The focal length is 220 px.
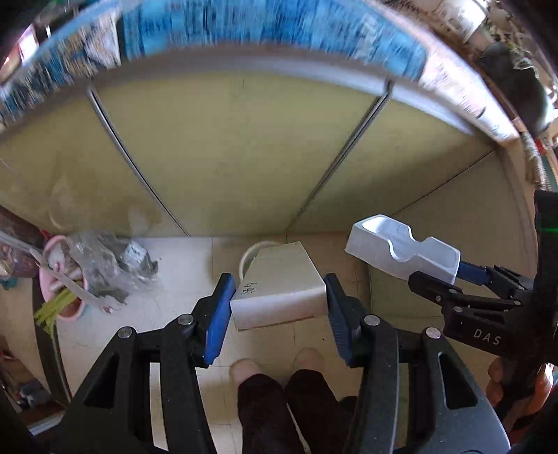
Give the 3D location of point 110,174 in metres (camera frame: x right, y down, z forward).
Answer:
(-0.334, -0.099, 0.316)

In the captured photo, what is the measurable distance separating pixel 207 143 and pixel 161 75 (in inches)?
5.41

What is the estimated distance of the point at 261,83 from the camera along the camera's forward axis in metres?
0.200

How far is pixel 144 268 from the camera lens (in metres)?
0.641

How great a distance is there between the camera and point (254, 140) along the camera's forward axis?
0.304 meters

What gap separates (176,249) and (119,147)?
1.754 feet

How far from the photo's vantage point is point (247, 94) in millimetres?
216

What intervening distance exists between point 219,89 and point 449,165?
1.585ft

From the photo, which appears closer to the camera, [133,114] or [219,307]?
[219,307]

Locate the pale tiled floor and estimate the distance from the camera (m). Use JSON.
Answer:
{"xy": [181, 291], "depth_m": 0.689}

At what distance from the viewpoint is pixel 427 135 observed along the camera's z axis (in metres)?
0.283

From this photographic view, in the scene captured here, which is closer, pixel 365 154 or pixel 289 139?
pixel 289 139

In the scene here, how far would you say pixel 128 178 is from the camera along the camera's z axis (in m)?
0.344

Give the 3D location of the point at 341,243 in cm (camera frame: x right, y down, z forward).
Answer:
(24.0, 7.1, 81.2)

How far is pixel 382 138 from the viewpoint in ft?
0.997

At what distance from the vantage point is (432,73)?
144 millimetres

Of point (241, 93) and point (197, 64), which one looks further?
point (241, 93)

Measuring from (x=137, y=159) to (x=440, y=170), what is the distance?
2.060 feet
